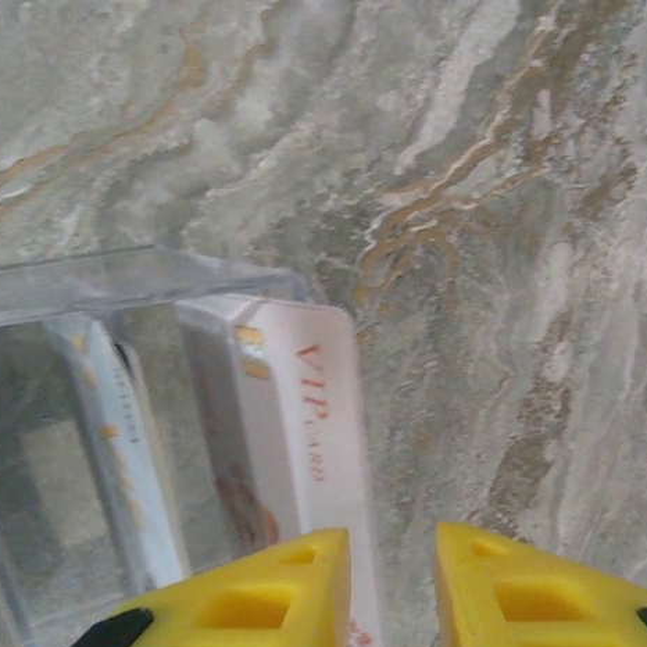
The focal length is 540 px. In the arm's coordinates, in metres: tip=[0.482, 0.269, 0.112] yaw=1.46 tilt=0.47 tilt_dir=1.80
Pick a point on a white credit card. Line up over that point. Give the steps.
White credit card: pixel (303, 418)
Spot straight below the gripper: (350, 492)
Error right in the picture ≈ -0.006 m
Error up in the picture ≈ 0.013 m
Picture right, in the arm's axes = (cos(yaw), sin(yaw)) = (cos(1.46), sin(1.46)) = (0.111, 0.994)
Picture up, in the arm's axes = (-sin(yaw), cos(yaw)) = (-0.994, 0.111)
Move = error right × picture right + error up × picture up = -0.006 × (0.111, 0.994) + 0.013 × (-0.994, 0.111) = (-0.014, -0.005) m
New position = tip + move = (0.482, 0.269) + (-0.014, -0.005) = (0.468, 0.264) m
Distance to move = √((-0.014)² + (-0.005)²) = 0.015 m
Lined up to begin with (within 0.02 m)? 0.015 < 0.02, so yes
